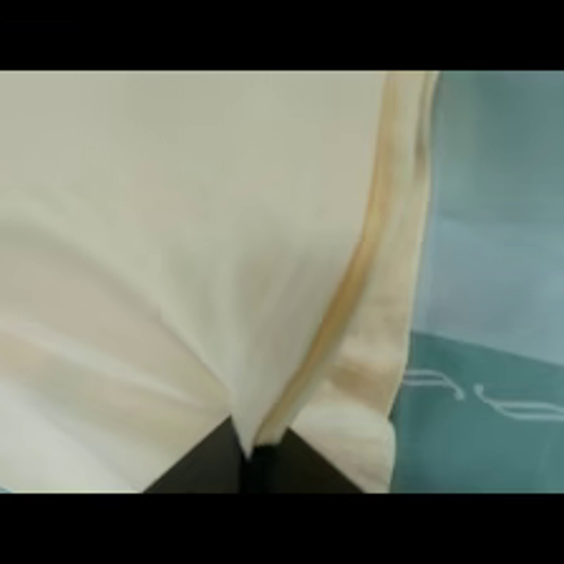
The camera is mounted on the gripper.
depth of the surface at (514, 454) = 8.0 inches.
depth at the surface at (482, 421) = 8.0 inches.
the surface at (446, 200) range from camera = 6.4 inches.
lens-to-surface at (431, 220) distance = 6.7 inches.
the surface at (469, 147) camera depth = 6.0 inches.
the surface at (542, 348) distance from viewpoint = 6.9 inches.
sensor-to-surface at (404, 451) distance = 9.1 inches.
